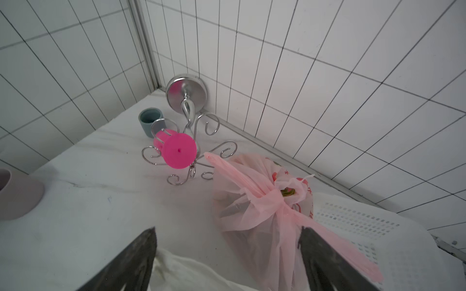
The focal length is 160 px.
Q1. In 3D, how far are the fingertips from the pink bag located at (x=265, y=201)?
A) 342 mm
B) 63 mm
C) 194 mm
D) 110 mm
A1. C

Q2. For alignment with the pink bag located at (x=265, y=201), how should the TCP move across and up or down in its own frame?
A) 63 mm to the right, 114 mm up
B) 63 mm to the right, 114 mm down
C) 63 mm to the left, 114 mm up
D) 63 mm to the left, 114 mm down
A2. B

